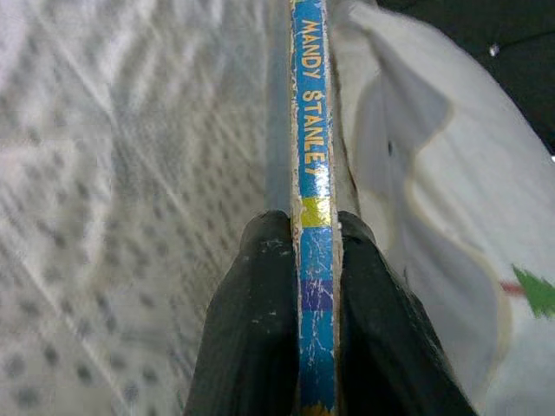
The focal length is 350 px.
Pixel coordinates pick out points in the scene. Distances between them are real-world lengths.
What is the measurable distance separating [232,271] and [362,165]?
38.9 cm

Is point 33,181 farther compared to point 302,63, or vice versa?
point 33,181

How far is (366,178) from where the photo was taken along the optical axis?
422 mm

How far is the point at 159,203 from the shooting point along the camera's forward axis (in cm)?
24.4

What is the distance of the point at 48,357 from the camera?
0.167 meters

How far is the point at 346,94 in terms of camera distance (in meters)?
0.498

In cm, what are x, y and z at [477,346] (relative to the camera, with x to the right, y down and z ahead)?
(14.6, 10.3, 25.9)

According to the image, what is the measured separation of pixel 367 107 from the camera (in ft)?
1.499

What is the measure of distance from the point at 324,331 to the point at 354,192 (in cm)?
38.9

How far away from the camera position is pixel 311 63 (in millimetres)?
86

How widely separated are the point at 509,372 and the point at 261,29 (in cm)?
46.5

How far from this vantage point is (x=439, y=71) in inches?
16.85

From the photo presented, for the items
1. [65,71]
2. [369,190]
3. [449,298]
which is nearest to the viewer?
[65,71]

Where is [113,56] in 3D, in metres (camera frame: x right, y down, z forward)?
(-0.134, -0.121, 0.280)

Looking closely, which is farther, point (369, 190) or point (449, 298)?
point (369, 190)

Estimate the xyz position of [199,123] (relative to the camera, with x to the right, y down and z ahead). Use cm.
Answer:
(-7.1, -7.4, 30.9)

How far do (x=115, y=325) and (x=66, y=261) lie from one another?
4.4 centimetres

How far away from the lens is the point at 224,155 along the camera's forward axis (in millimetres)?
311

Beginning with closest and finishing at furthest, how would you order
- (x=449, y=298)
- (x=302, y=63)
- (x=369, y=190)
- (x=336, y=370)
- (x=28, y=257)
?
(x=336, y=370) < (x=302, y=63) < (x=28, y=257) < (x=449, y=298) < (x=369, y=190)

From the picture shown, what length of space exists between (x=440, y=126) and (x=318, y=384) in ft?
1.202

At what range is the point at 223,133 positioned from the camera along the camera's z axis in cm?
32.4

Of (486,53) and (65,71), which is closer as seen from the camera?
(65,71)

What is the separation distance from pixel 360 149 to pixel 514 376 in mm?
285
